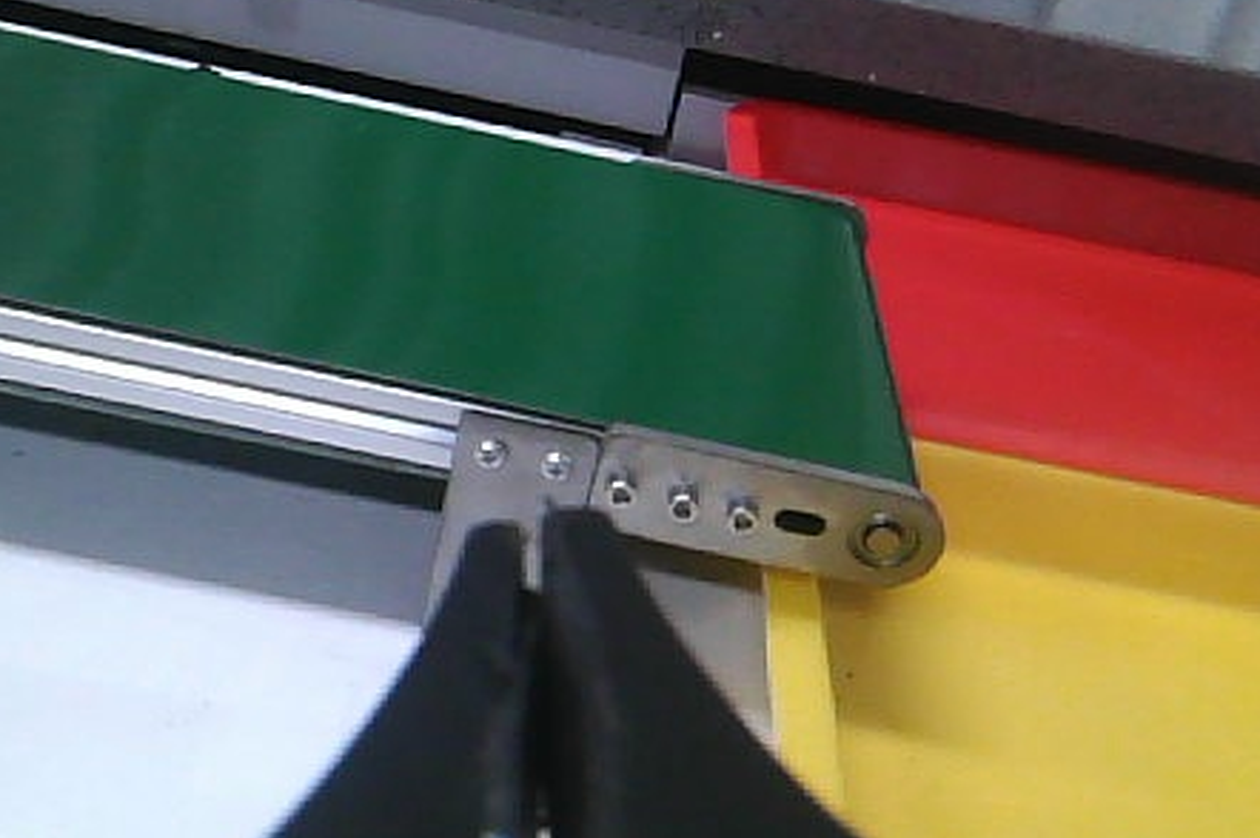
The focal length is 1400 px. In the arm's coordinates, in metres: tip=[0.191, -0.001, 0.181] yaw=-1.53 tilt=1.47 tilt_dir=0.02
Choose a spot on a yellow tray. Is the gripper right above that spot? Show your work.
Yellow tray: at (1135, 708)
Going straight down, the gripper lands: below the image
Offset right in the image ≈ 0.183 m
Offset up in the image ≈ 0.187 m
Image right, in the arm's axes = (cos(yaw), sin(yaw)) = (cos(-1.53), sin(-1.53)) = (0.041, -0.999)
Image up, in the arm's axes = (-sin(yaw), cos(yaw)) = (0.999, 0.041)
Move = offset right * image right + offset up * image up = 0.183 * (0.041, -0.999) + 0.187 * (0.999, 0.041) = (0.194, -0.175) m
Target = tip + move = (0.191, -0.001) + (0.194, -0.175) = (0.385, -0.176) m
Distance to move = sqrt(0.194^2 + (-0.175)^2) = 0.261 m
Lined up (within 0.02 m)? 0.261 >= 0.02, so no
